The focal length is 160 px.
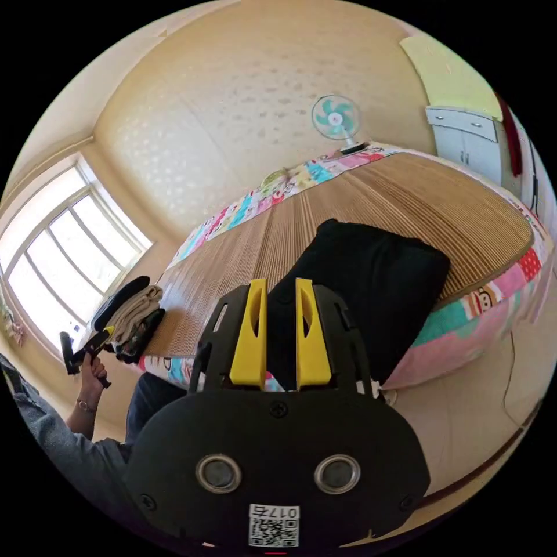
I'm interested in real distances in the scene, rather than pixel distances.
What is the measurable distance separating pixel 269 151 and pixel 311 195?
1022 millimetres

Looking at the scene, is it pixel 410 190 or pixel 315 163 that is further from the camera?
pixel 315 163

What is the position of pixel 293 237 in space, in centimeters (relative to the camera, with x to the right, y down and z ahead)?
(4.9, -15.7, 52.2)

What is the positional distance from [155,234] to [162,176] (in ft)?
2.586

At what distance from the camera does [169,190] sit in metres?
1.542

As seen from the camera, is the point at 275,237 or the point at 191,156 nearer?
the point at 275,237

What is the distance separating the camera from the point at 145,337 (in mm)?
643

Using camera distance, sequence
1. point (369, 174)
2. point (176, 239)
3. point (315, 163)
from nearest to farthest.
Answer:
point (369, 174) → point (315, 163) → point (176, 239)

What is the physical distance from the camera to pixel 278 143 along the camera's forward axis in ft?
3.826

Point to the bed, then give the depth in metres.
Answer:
(406, 198), 0.338 metres

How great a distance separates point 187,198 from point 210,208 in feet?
1.076

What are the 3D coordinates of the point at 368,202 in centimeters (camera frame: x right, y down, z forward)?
(28.1, -25.6, 42.1)

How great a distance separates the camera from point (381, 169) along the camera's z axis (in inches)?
20.10

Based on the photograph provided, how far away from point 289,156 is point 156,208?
1.867 meters

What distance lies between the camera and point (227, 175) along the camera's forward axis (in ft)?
4.676

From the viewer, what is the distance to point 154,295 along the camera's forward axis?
731 millimetres

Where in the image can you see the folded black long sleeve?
(362, 284)

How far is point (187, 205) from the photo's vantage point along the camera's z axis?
1701mm

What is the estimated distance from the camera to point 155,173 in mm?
1361
